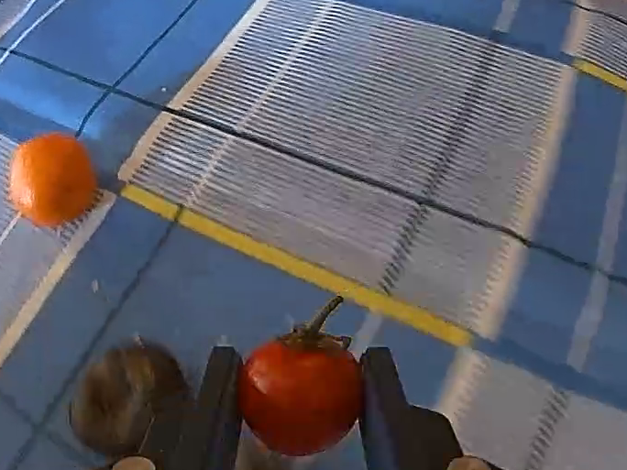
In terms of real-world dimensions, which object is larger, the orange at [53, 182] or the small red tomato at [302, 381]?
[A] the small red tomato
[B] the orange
B
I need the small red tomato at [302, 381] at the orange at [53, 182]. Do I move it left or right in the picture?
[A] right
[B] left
B
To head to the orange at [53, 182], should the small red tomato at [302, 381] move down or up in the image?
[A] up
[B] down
A
